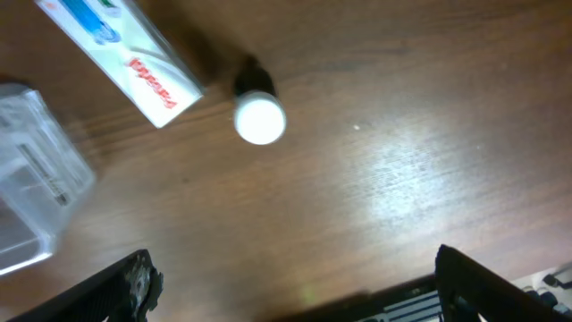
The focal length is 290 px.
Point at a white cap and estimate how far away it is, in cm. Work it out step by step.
Pixel: (259, 114)
Edges: (260, 91), (260, 144)
Apparent size = 144 - 91 = 53 px
Real size ≈ 3.2 cm
Depth = focal length * real size / apparent size = 290 * 3.2 / 53 = 17.5 cm
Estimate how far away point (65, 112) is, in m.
0.265
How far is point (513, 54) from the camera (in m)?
0.291
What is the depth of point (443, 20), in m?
0.270
